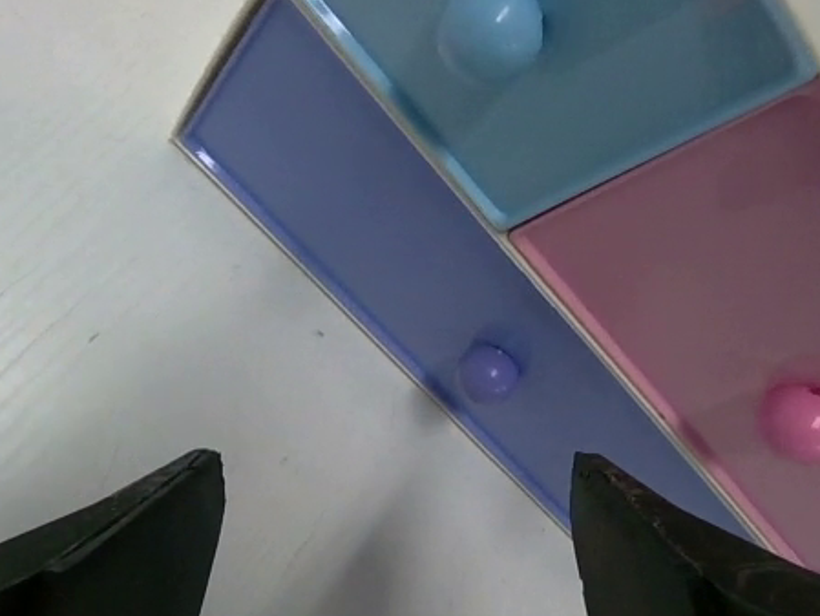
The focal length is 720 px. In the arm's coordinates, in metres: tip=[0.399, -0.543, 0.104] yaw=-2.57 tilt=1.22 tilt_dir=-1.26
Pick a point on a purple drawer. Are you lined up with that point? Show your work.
Purple drawer: pixel (342, 216)
Spot straight below the gripper: (251, 498)
Offset right in the picture ≈ 0.006 m
Offset up in the picture ≈ 0.076 m
Picture right, in the arm's axes = (cos(yaw), sin(yaw)) = (cos(-2.57), sin(-2.57)) = (-0.841, -0.541)
Picture up, in the arm's axes = (-sin(yaw), cos(yaw)) = (0.541, -0.841)
Move = offset right × picture right + offset up × picture up = 0.006 × (-0.841, -0.541) + 0.076 × (0.541, -0.841) = (0.036, -0.067) m
Target = tip + move = (0.399, -0.543) + (0.036, -0.067) = (0.435, -0.610) m
Length of the move = √(0.036² + (-0.067)²) = 0.076 m
Lined up (within 0.02 m)? 0.076 ≥ 0.02, so no
